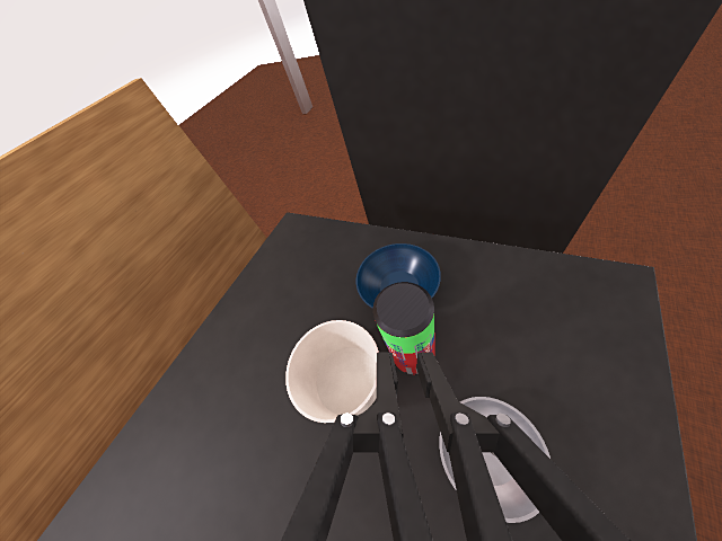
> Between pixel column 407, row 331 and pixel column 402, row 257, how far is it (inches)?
8
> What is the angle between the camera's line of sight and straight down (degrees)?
38
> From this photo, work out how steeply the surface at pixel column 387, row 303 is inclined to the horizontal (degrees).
0
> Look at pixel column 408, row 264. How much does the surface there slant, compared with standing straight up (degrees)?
49
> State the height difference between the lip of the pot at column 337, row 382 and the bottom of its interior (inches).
2
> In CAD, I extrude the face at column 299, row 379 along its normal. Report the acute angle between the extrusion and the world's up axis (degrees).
81
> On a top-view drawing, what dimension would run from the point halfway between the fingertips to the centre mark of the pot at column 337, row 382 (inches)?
4
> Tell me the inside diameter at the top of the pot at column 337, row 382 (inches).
4
